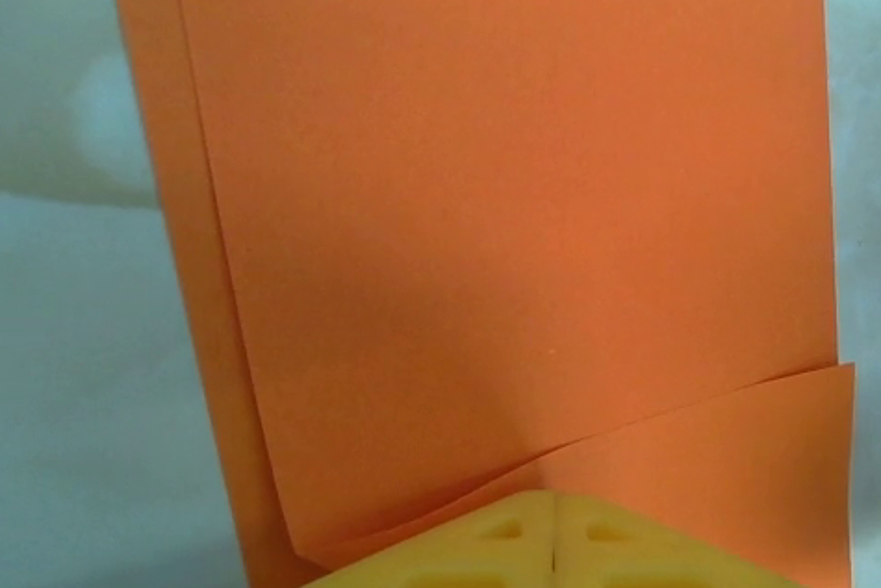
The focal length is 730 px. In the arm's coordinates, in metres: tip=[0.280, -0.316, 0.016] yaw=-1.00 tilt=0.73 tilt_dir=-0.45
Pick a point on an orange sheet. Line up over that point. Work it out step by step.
Orange sheet: pixel (481, 71)
Where the gripper would land: (546, 524)
Offset right in the picture ≈ -0.010 m
Offset up in the picture ≈ 0.057 m
Picture right, in the arm's axes = (cos(yaw), sin(yaw)) = (cos(-1.00), sin(-1.00)) = (0.540, -0.841)
Picture up, in the arm's axes = (-sin(yaw), cos(yaw)) = (0.841, 0.540)
Move = offset right × picture right + offset up × picture up = -0.010 × (0.540, -0.841) + 0.057 × (0.841, 0.540) = (0.043, 0.039) m
Target = tip + move = (0.280, -0.316) + (0.043, 0.039) = (0.323, -0.277) m
Length of the move = √(0.043² + 0.039²) = 0.058 m
Lined up before moving (within 0.02 m)? 0.058 ≥ 0.02, so no
